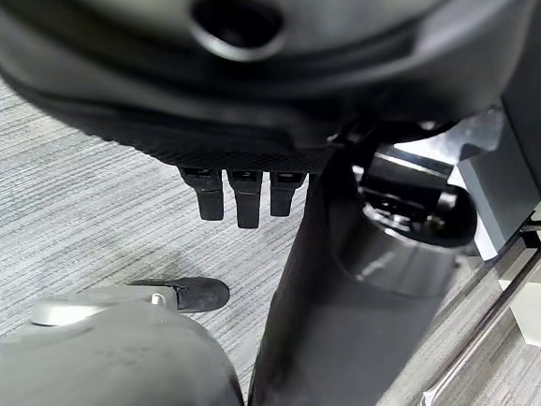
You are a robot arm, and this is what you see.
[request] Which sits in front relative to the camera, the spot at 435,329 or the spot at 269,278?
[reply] The spot at 269,278.
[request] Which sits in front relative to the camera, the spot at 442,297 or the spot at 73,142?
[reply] The spot at 442,297.
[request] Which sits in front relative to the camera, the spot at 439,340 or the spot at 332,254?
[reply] The spot at 332,254.
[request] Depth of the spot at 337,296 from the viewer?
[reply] 62 mm.
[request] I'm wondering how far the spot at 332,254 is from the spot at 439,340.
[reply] 964 mm.
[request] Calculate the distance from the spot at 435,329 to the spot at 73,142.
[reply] 1014 mm.
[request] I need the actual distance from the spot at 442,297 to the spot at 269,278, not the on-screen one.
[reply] 620 mm.
